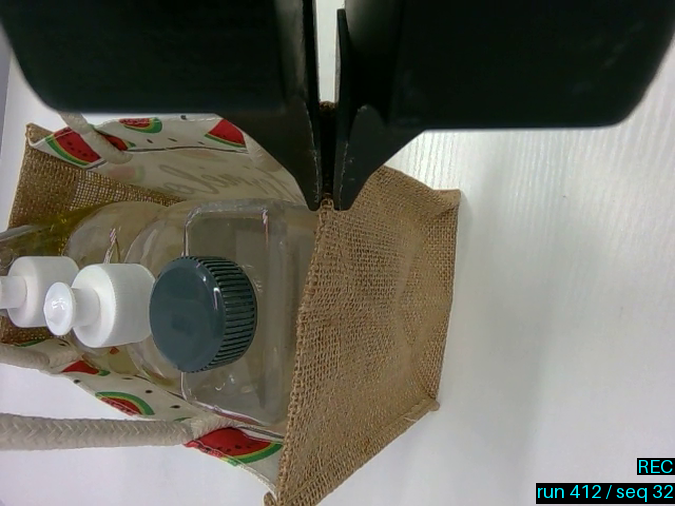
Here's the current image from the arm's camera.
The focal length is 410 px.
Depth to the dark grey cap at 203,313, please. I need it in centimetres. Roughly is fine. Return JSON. {"estimate_cm": 12}
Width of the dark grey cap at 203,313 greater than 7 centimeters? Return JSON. {"estimate": false}
